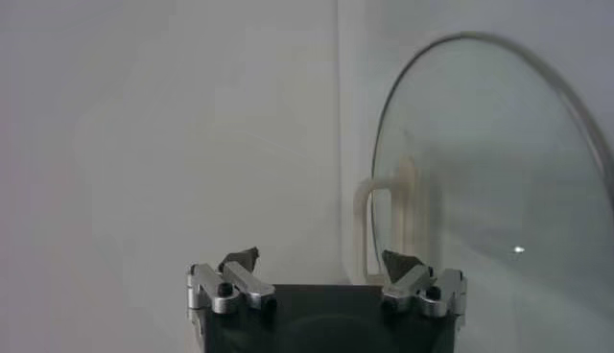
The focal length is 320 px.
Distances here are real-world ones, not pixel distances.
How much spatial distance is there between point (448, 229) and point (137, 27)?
20.44 inches

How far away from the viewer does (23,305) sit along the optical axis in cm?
53.5

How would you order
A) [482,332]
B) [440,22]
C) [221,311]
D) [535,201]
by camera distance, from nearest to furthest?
[221,311] < [535,201] < [482,332] < [440,22]

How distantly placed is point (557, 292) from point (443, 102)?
0.476 feet

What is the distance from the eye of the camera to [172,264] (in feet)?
1.864

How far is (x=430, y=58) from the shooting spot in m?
0.256

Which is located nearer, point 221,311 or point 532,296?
point 221,311

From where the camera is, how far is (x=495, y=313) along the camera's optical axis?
0.671 ft

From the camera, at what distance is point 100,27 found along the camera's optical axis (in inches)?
18.55

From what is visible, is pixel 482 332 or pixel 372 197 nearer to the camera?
pixel 482 332

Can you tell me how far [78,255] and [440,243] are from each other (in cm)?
58.1

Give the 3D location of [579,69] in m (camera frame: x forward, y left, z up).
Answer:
(0.144, -0.125, 0.050)

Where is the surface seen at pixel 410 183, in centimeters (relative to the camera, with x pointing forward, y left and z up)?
(24.2, -7.8, -0.4)

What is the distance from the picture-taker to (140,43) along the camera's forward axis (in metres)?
0.488

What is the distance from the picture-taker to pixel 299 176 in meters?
0.575

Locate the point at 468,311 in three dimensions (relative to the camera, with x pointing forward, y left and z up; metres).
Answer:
(0.232, -0.119, -0.099)

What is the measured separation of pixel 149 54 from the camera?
494mm

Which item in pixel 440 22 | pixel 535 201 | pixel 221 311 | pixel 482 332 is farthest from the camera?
pixel 440 22

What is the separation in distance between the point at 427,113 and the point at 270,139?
332mm

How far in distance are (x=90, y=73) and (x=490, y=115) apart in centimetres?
54.6

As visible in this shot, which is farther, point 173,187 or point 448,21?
point 173,187

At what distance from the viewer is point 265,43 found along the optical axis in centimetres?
52.1

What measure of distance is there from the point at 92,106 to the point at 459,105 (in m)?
0.524
